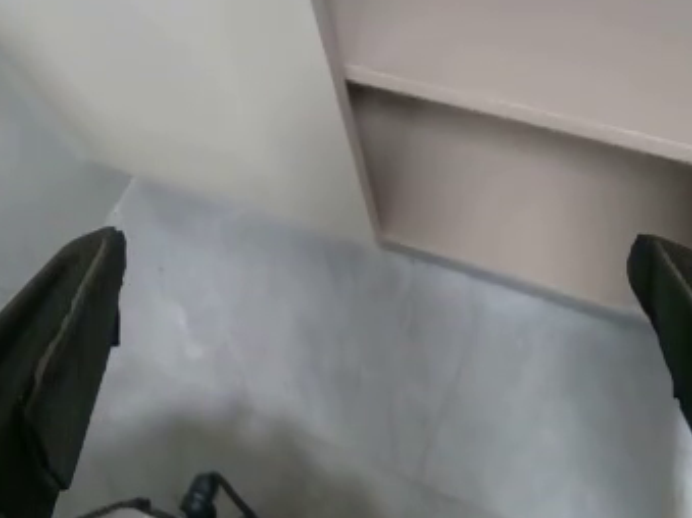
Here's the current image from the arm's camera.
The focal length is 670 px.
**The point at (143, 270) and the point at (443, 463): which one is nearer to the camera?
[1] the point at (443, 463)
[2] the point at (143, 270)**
1

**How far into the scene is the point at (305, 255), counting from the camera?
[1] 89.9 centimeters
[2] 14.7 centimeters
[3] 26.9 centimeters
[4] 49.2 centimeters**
1

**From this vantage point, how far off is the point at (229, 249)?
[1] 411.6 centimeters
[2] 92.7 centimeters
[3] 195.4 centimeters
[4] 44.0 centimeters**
2

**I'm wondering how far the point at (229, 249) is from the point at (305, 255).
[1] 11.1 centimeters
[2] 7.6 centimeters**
1

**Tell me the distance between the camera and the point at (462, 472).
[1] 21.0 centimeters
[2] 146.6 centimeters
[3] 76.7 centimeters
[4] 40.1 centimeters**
3

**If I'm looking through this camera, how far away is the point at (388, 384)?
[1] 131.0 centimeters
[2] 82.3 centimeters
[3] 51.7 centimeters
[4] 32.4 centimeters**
2

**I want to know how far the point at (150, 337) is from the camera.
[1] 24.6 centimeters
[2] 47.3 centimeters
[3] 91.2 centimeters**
3

